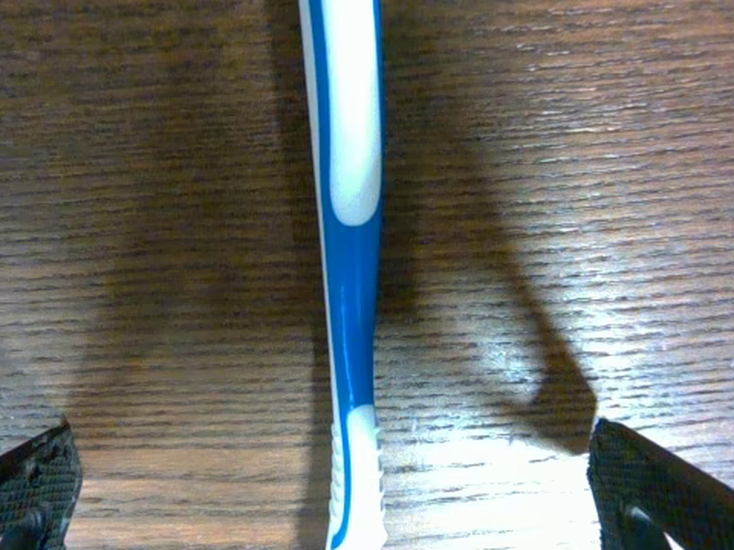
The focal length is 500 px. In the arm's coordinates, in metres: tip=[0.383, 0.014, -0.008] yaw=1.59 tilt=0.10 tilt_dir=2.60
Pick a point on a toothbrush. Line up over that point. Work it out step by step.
Toothbrush: pixel (340, 22)
Spot straight below the gripper: (314, 443)
Gap right in the image: about 0.002 m
Gap up in the image: about 0.073 m
Image right, in the arm's axes = (cos(yaw), sin(yaw)) = (cos(1.59), sin(1.59)) = (-0.019, 1.000)
Image up, in the arm's axes = (-sin(yaw), cos(yaw)) = (-1.000, -0.019)
Move = gap right * image right + gap up * image up = 0.002 * (-0.019, 1.000) + 0.073 * (-1.000, -0.019) = (-0.073, 0.001) m
Target = tip + move = (0.383, 0.014) + (-0.073, 0.001) = (0.310, 0.015) m
Length of the move = sqrt((-0.073)^2 + 0.001^2) = 0.073 m
Lined up before the move (within 0.02 m)? 0.073 >= 0.02, so no
